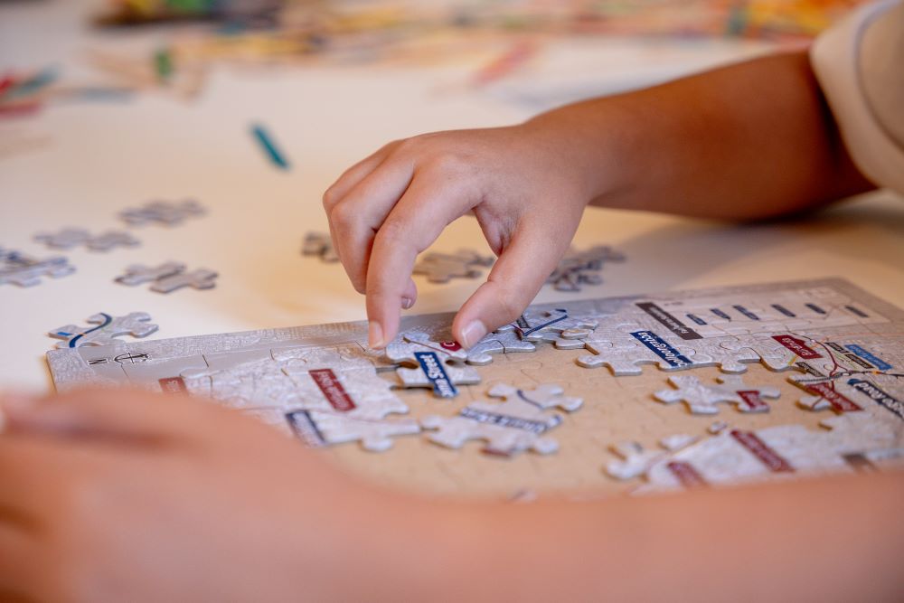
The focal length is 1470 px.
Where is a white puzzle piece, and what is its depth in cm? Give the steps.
Location: (104, 330)
Edge pixels: (51, 336), (155, 325)
Size in the image = sqrt((155 - 51)^2 + (336 - 325)^2) = 105 px
Real size: about 3.9 cm
Depth = focal length * real size / size in the image = 1470 * 3.9 / 105 = 54.6 cm
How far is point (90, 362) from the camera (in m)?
0.514
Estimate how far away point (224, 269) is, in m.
0.614
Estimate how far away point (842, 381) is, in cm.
50.4
